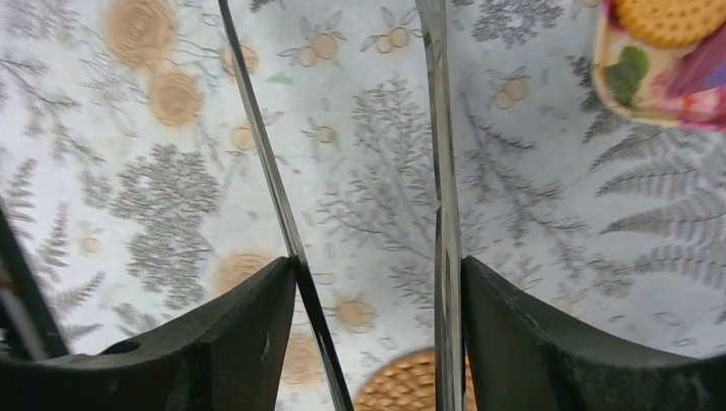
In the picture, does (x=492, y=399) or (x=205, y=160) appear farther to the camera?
(x=205, y=160)

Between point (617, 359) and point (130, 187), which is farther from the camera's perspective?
point (130, 187)

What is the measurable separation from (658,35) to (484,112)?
0.08 m

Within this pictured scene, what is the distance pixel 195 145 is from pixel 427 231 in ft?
0.41

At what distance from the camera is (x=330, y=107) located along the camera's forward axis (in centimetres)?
21.9

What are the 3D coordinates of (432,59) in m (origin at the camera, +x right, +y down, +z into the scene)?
(0.033, -0.070, 0.211)

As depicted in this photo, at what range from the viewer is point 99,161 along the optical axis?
23.7cm

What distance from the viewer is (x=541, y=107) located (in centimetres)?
20.4

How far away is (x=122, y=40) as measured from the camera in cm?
23.3

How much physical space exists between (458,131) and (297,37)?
0.09 meters

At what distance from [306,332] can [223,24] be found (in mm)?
161

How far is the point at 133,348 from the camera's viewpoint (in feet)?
0.25

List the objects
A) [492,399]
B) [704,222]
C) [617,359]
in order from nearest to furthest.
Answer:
[617,359]
[492,399]
[704,222]

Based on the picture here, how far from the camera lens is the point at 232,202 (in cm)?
22.8

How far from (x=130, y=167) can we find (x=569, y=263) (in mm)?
226

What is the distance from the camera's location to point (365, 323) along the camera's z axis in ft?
0.72

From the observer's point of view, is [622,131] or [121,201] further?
[121,201]

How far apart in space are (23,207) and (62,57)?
8.3 cm

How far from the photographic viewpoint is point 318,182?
0.22 metres

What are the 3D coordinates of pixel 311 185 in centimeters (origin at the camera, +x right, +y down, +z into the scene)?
(-2.5, -1.0, 22.1)

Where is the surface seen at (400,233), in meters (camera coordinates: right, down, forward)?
(0.018, 0.014, 0.216)

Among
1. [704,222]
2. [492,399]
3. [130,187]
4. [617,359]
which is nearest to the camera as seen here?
[617,359]

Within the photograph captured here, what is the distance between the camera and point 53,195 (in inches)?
9.52
